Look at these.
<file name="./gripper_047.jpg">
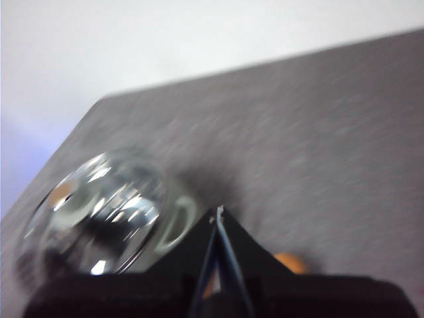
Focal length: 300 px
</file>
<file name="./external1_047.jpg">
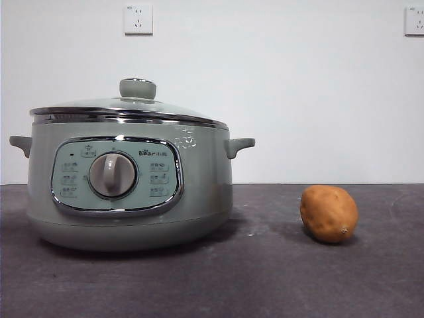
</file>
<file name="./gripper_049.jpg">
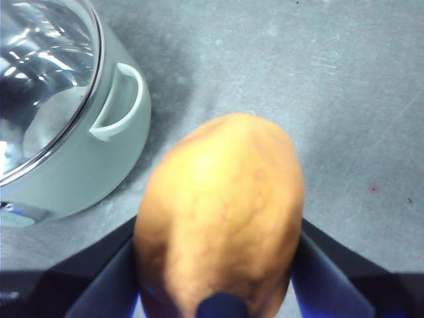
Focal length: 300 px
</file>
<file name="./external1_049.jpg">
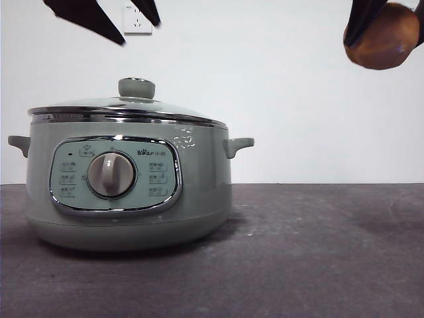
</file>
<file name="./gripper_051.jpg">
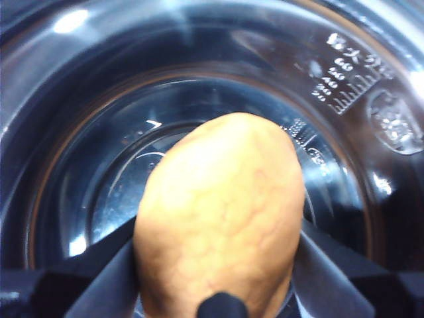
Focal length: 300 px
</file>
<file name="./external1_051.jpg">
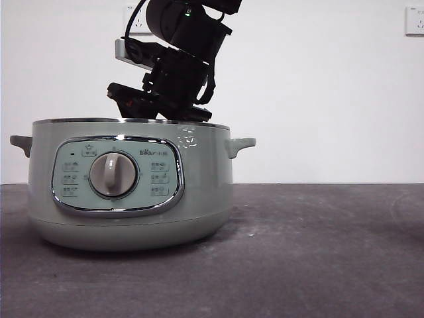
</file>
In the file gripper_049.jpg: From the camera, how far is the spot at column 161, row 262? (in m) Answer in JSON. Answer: {"estimate_m": 0.100}
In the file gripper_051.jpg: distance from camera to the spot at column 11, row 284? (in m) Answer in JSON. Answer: {"estimate_m": 0.064}
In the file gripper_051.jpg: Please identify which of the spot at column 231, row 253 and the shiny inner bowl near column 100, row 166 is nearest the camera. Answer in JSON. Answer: {"estimate": "spot at column 231, row 253"}
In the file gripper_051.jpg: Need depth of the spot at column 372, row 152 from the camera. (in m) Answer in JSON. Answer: {"estimate_m": 0.137}
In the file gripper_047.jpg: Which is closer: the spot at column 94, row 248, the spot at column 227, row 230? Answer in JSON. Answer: {"estimate": "spot at column 227, row 230"}
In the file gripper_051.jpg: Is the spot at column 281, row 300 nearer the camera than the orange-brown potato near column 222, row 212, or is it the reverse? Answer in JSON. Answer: {"estimate": "orange-brown potato near column 222, row 212"}
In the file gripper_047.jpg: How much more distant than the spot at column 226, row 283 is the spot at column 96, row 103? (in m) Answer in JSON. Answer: {"estimate_m": 0.962}
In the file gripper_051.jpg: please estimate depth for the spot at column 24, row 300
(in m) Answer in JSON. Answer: {"estimate_m": 0.068}
